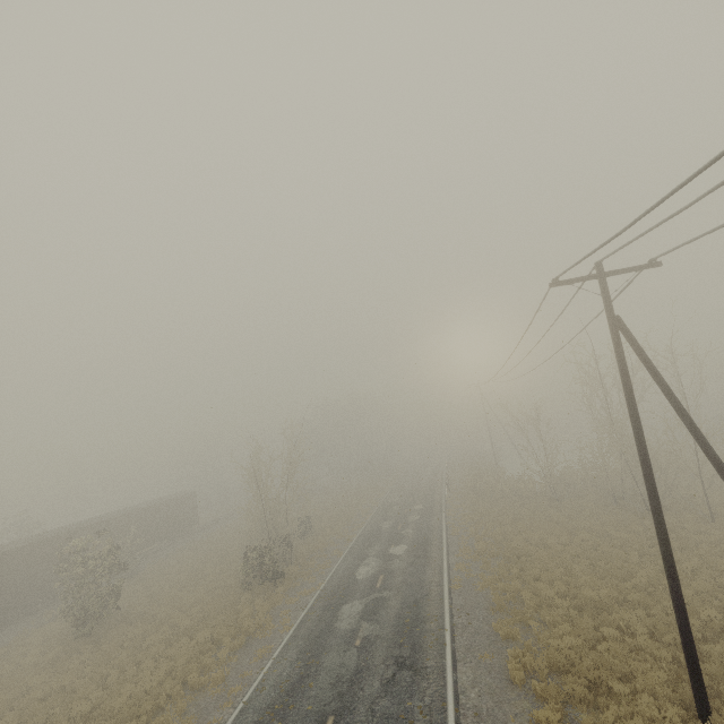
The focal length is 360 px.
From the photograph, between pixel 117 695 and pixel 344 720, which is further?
pixel 117 695

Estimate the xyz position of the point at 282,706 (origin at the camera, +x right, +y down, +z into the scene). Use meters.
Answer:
(-2.65, 11.44, 12.02)

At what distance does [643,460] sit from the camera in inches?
398

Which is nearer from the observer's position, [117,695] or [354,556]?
[117,695]

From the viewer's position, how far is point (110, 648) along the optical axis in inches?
729

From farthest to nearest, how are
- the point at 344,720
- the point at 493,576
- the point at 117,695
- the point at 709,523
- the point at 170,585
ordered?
1. the point at 170,585
2. the point at 709,523
3. the point at 493,576
4. the point at 117,695
5. the point at 344,720

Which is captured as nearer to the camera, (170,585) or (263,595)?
(263,595)

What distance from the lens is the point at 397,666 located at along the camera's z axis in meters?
12.9

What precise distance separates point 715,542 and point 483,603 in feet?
38.5

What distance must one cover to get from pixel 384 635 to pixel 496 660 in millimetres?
4510

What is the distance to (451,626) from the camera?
15.0 meters

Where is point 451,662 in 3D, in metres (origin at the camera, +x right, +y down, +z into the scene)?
(3.18, 10.62, 12.80)

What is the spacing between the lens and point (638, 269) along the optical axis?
10.6m

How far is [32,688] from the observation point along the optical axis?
53.4 ft

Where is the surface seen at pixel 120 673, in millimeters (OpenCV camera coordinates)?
(-10618, 13701, 15914)

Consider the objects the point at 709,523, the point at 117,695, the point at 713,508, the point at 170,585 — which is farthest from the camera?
the point at 170,585

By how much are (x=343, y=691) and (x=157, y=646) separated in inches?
431

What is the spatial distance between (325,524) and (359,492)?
14939 millimetres

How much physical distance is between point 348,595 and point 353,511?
21.1m

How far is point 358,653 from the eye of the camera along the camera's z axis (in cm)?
1408
